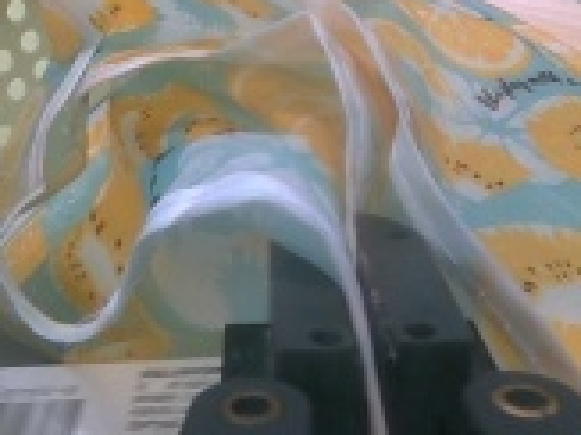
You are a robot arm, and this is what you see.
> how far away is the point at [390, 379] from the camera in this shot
~8.2 cm
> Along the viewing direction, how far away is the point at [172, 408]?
~13.6 cm
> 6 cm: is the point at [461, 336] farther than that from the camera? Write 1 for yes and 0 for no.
1
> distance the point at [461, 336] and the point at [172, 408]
~7.1 cm
